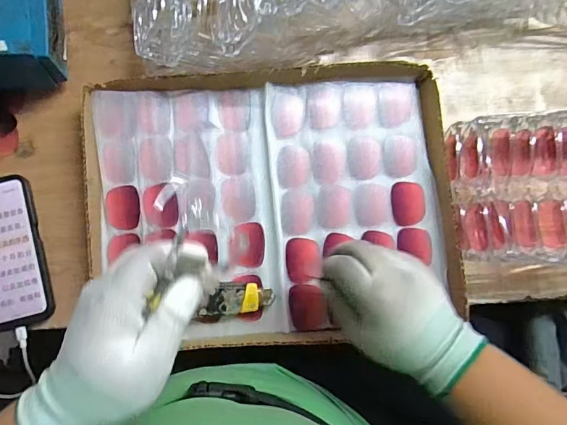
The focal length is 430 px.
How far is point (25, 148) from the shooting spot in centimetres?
47.5

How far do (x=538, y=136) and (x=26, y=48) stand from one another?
533mm

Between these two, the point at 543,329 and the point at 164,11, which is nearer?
the point at 164,11

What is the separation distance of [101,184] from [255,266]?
0.639 feet

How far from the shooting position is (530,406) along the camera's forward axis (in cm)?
33.6

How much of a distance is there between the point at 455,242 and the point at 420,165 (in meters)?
0.094

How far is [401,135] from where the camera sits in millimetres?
516

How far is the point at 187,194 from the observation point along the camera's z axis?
1.565 ft

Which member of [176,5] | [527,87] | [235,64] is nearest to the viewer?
[176,5]

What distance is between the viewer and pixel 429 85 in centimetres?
50.4

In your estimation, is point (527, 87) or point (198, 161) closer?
point (198, 161)

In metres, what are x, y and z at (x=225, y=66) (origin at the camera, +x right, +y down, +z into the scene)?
(-0.066, -0.165, 0.484)

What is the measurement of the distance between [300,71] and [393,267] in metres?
0.241

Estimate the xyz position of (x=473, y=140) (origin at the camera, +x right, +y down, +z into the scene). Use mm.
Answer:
(198, -76, 484)

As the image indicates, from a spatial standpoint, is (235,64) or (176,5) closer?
(176,5)

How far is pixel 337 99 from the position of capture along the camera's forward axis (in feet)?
1.651

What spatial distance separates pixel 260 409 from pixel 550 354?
401 millimetres

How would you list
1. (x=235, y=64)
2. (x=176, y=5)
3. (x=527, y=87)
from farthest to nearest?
(x=527, y=87), (x=235, y=64), (x=176, y=5)

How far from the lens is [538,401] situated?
0.337 m

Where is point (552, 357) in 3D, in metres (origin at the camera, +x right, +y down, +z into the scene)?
(0.321, 0.174, 0.569)

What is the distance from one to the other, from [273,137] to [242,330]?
0.217 metres

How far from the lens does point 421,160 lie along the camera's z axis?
0.514m

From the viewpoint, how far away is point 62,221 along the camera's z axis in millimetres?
469
